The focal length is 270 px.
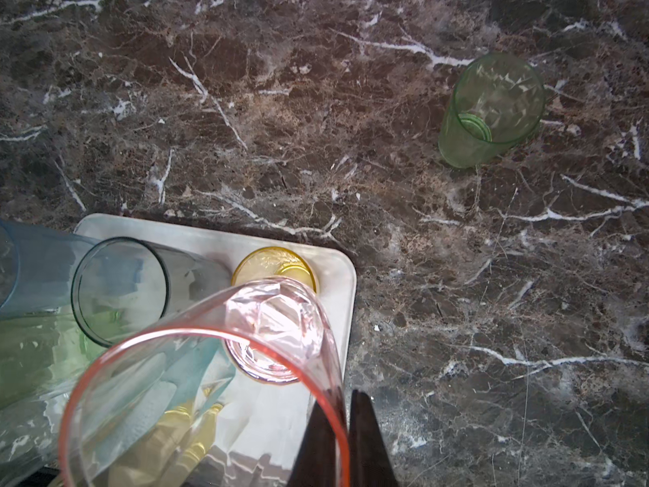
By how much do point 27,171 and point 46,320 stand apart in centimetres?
25.2

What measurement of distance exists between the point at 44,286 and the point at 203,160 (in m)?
0.21

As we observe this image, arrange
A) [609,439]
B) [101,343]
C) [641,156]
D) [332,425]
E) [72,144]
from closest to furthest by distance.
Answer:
[332,425] → [101,343] → [609,439] → [641,156] → [72,144]

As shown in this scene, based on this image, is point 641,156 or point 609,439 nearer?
point 609,439

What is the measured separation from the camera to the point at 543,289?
1.030ft

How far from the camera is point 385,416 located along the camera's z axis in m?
0.33

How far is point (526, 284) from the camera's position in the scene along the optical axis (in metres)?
0.32

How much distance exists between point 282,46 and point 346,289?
318 mm

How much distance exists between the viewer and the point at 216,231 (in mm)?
354

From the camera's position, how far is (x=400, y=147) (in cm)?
35.0

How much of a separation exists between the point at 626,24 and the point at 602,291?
312 millimetres

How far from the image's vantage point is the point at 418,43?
1.176 feet

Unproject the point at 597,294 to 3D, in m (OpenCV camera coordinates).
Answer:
(0.325, 0.056, 0.306)

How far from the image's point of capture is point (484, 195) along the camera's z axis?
1.089ft

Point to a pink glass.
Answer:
[206, 379]

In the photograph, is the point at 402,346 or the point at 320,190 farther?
the point at 320,190

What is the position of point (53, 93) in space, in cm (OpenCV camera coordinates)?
(-38.8, -20.1, 41.8)

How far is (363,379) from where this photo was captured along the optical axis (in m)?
0.33
